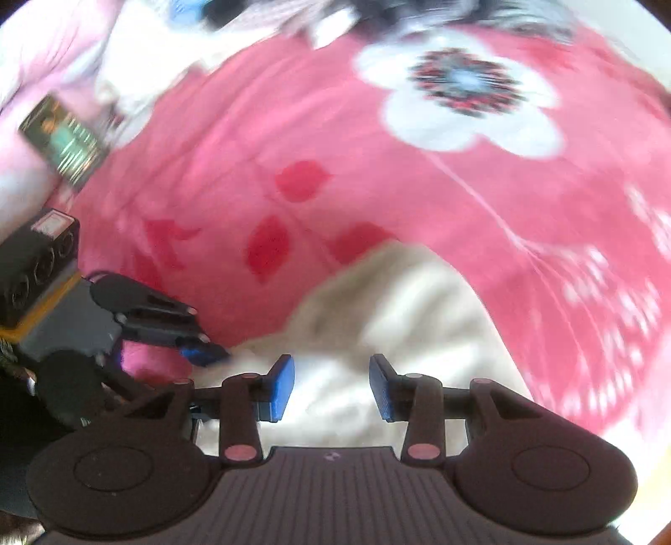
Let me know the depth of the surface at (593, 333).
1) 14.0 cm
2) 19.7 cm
2
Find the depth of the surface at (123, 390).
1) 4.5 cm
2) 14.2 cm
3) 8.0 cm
2
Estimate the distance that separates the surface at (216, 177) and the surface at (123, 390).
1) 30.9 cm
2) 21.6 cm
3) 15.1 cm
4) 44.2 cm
2
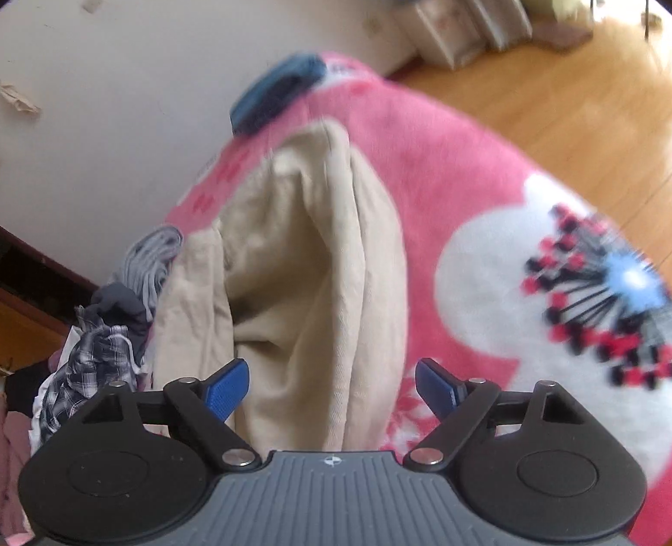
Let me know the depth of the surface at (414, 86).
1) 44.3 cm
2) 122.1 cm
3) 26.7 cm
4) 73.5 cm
2
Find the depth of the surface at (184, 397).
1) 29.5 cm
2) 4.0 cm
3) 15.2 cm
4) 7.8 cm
4
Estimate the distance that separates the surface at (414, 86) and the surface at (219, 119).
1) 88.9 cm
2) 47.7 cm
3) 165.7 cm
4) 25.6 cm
1
